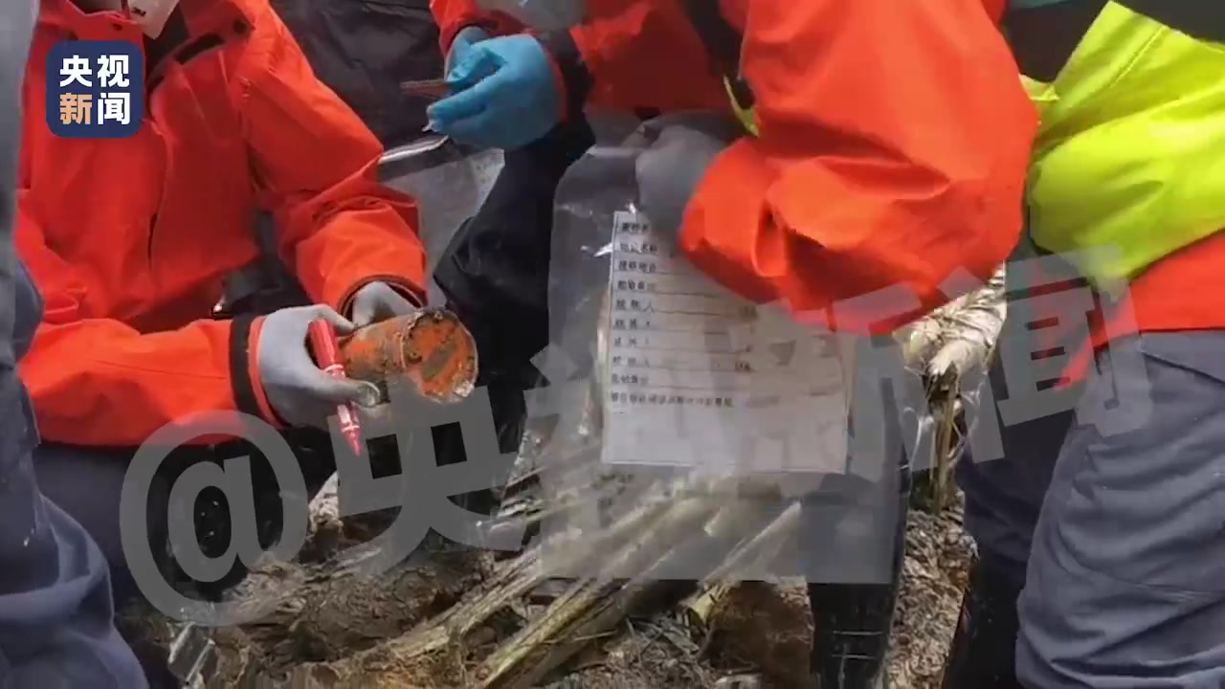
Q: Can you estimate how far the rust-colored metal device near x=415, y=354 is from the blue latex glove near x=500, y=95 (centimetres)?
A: approximately 24 cm
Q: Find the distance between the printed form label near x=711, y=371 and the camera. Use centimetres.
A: approximately 145 cm
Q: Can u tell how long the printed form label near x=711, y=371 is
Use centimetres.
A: approximately 21 cm
